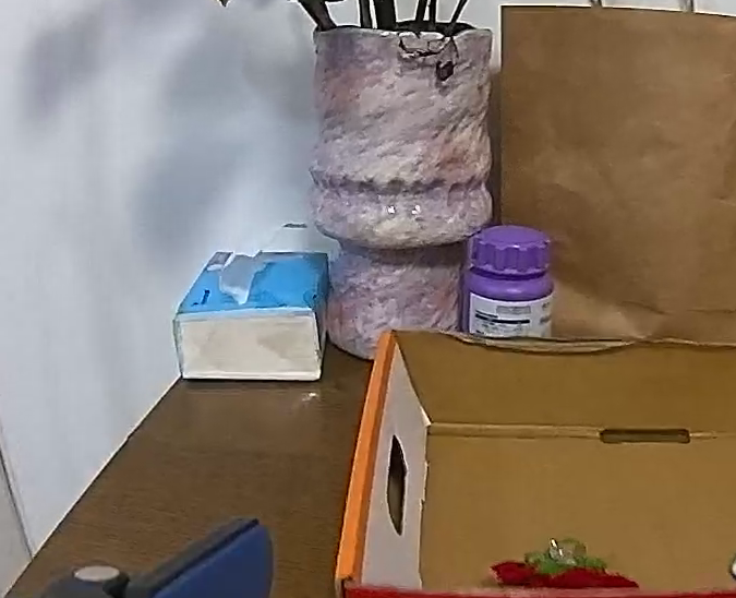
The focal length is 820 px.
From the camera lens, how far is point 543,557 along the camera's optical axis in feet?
1.088

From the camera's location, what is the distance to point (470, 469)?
45.9cm

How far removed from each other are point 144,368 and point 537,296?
42.6 cm

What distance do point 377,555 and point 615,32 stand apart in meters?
0.389

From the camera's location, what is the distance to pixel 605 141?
0.545 meters

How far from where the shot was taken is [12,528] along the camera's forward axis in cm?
91.5

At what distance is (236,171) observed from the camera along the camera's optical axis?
696 mm

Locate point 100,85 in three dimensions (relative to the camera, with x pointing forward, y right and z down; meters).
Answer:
(0.696, -0.248, -0.190)

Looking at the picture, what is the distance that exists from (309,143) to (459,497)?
0.350 meters

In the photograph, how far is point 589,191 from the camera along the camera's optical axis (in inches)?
22.03

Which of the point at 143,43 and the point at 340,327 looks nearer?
the point at 340,327

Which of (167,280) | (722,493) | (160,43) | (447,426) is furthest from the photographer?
(167,280)

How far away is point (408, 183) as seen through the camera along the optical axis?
20.85 inches

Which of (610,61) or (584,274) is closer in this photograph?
(610,61)

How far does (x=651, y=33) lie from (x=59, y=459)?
2.425 feet

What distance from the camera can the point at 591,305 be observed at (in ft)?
1.914

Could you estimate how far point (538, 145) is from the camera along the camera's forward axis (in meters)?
0.571

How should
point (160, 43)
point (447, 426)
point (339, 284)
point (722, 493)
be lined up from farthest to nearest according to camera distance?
point (160, 43) > point (339, 284) > point (447, 426) > point (722, 493)

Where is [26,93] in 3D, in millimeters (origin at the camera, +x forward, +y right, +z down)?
(715, -333, -193)

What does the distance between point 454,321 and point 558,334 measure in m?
0.078

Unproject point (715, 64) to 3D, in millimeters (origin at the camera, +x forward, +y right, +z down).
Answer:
(505, 233, -164)

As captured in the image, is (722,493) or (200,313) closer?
(722,493)

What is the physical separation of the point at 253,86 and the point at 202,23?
2.86 inches
